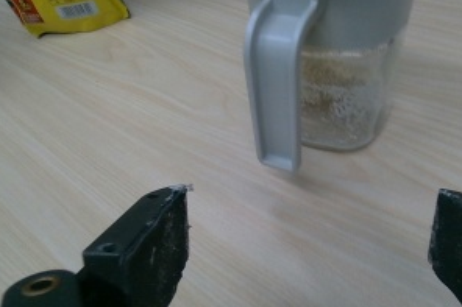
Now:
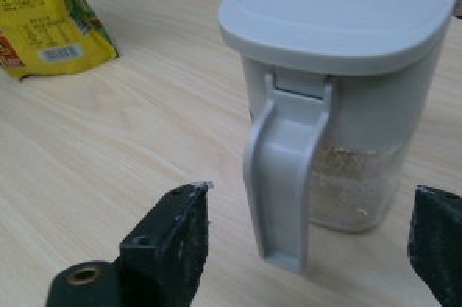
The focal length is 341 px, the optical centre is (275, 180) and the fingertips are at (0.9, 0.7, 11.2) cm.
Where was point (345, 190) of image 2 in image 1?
[336, 100]
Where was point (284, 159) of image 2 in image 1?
[277, 47]
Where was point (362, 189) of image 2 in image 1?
[351, 98]
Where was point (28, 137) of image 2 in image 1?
[47, 83]
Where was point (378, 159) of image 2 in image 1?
[364, 63]
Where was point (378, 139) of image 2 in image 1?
[365, 38]
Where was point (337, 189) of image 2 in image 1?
[329, 99]
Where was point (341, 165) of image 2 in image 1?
[331, 72]
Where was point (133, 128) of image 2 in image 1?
[144, 74]
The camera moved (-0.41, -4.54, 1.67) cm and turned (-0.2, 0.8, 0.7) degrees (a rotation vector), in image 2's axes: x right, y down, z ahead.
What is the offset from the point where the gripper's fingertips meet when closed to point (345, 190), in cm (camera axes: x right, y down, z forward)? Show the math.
Same point in image 1: (336, 100)
Lens distortion: small
Corrected for the turn = (336, 100) rotated by (0.2, -0.8, -0.7) degrees = (330, 98)
Disparity in y = 98 − 190 = -92 px
Pixels from centre = 98 − 180 = -82 px
Depth = (focal length × move down − pixels from centre × move ahead) ÷ disparity = (341 × (-4.54) − (-82) × 1.67) ÷ (-92) = (-1548.14 − (-136.94)) ÷ (-92) = -1411.2 ÷ (-92) = 15.3 cm
Right of the camera = (x − centre x) × depth ÷ focal length = (345 − 275) × 15.3 ÷ 341 = 3.1 cm
Down from the camera = (y − centre y) × depth ÷ focal length = (190 − 180) × 15.3 ÷ 341 = 0.4 cm
From the fingertips = (right, down, depth) − fingertips = (3.1, 0.4, 15.3) − (0.9, 0.7, 11.2) = (2.2, -0.3, 4.1) cm
Would closing now pinch that exact spot? no
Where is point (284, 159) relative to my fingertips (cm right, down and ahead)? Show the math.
Same point in image 1: (277, 47)
Lens distortion: small
Corrected for the turn = (277, 47) rotated by (0.2, -0.8, -0.7) degrees = (271, 46)
Disparity in y = 46 − 159 = -113 px
Pixels from centre = 46 − 180 = -134 px
Depth = (focal length × move down − pixels from centre × move ahead) ÷ disparity = (341 × (-4.54) − (-134) × 1.67) ÷ (-113) = (-1548.14 − (-223.78)) ÷ (-113) = -1324.36 ÷ (-113) = 11.7 cm
Right of the camera = (x − centre x) × depth ÷ focal length = (284 − 275) × 11.7 ÷ 341 = 0.3 cm
Down from the camera = (y − centre y) × depth ÷ focal length = (159 − 180) × 11.7 ÷ 341 = -0.7 cm
From the fingertips = (right, down, depth) − fingertips = (0.3, -0.7, 11.7) − (0.9, 0.7, 11.2) = (-0.6, -1.4, 0.5) cm
Would closing now pinch that exact spot? maybe
